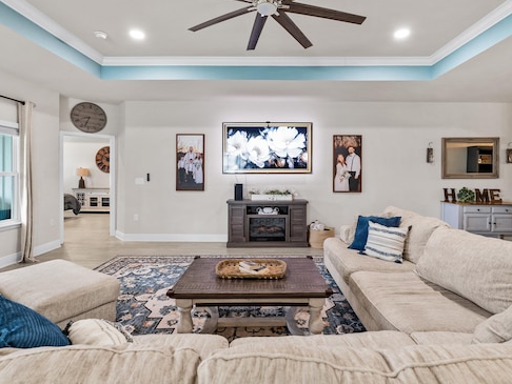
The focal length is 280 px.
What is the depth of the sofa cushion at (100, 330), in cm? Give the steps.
Edge pixels: (67, 336), (133, 336)
True span ≈ 24.5 cm
Apparent span = 133 - 67 = 66 px
Depth = focal length × true span / apparent span = 280 × 24.5 / 66 = 103.9 cm
